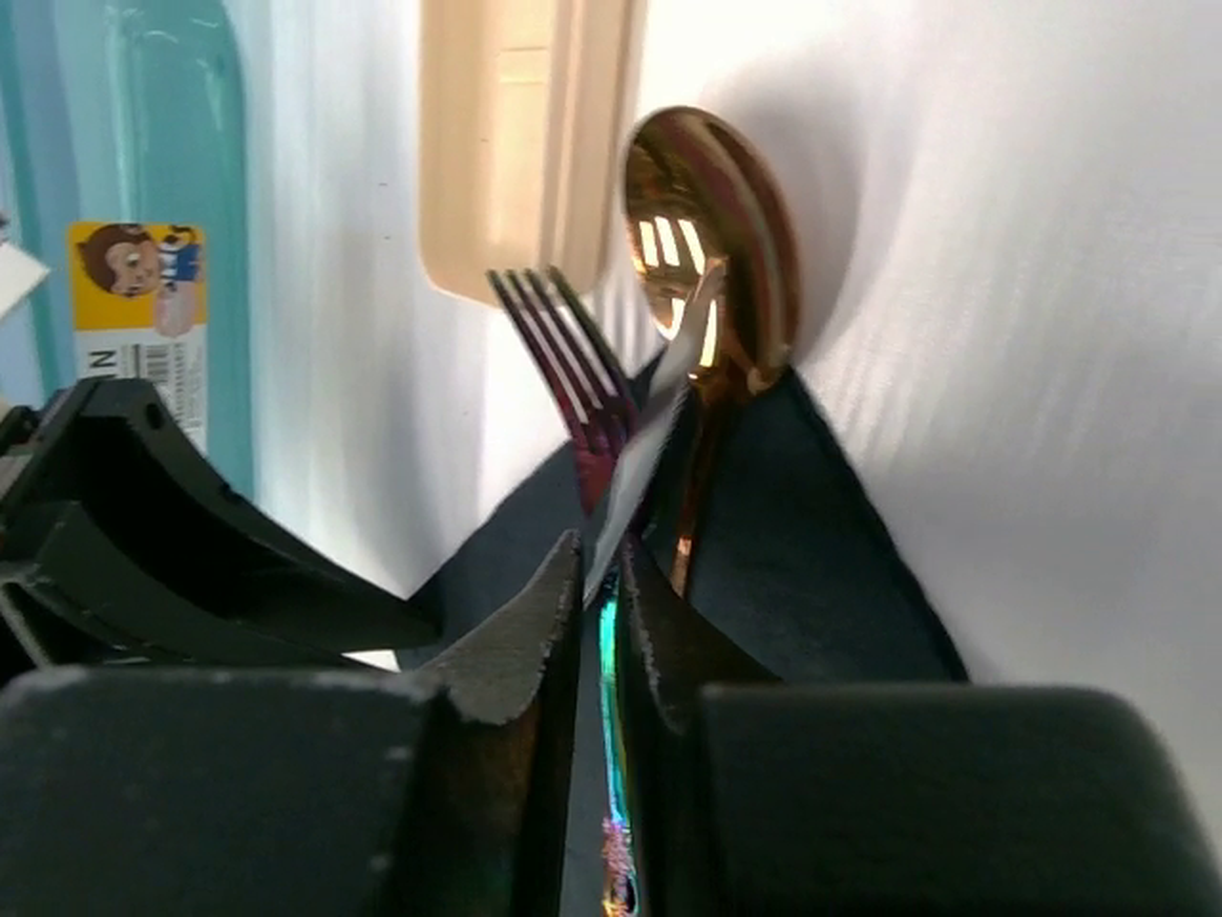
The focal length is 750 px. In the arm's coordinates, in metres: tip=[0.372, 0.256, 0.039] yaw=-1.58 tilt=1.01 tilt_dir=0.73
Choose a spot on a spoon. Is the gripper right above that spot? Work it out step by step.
Spoon: at (707, 230)
Where the gripper would land: (663, 530)
Gap right in the picture ≈ 0.022 m
Gap up in the picture ≈ 0.059 m
Picture right, in the arm's axes = (cos(yaw), sin(yaw)) = (cos(-1.58), sin(-1.58)) = (-0.009, -1.000)
Picture up, in the arm's axes = (-sin(yaw), cos(yaw)) = (1.000, -0.009)
Move = gap right · picture right + gap up · picture up = 0.022 · (-0.009, -1.000) + 0.059 · (1.000, -0.009) = (0.059, -0.023) m
Target = tip + move = (0.372, 0.256) + (0.059, -0.023) = (0.431, 0.233) m
Length of the move = √(0.059² + (-0.023)²) = 0.063 m
Lined up (within 0.02 m)? 0.063 ≥ 0.02, so no
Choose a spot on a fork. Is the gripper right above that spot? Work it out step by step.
Fork: at (564, 356)
Where the gripper would land: (663, 530)
Gap right in the picture ≈ -0.024 m
Gap up in the picture ≈ 0.036 m
Picture right, in the arm's axes = (cos(yaw), sin(yaw)) = (cos(-1.58), sin(-1.58)) = (-0.009, -1.000)
Picture up, in the arm's axes = (-sin(yaw), cos(yaw)) = (1.000, -0.009)
Move = gap right · picture right + gap up · picture up = -0.024 · (-0.009, -1.000) + 0.036 · (1.000, -0.009) = (0.036, 0.024) m
Target = tip + move = (0.372, 0.256) + (0.036, 0.024) = (0.408, 0.280) m
Length of the move = √(0.036² + 0.024²) = 0.043 m
Lined up (within 0.02 m)? 0.043 ≥ 0.02, so no
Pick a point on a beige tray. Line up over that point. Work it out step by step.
Beige tray: at (514, 136)
Where the gripper would land: (663, 530)
Gap right in the picture ≈ -0.051 m
Gap up in the picture ≈ 0.088 m
Picture right, in the arm's axes = (cos(yaw), sin(yaw)) = (cos(-1.58), sin(-1.58)) = (-0.009, -1.000)
Picture up, in the arm's axes = (-sin(yaw), cos(yaw)) = (1.000, -0.009)
Move = gap right · picture right + gap up · picture up = -0.051 · (-0.009, -1.000) + 0.088 · (1.000, -0.009) = (0.088, 0.050) m
Target = tip + move = (0.372, 0.256) + (0.088, 0.050) = (0.460, 0.306) m
Length of the move = √(0.088² + 0.050²) = 0.101 m
Already lined up (within 0.02 m)? 0.101 ≥ 0.02, so no
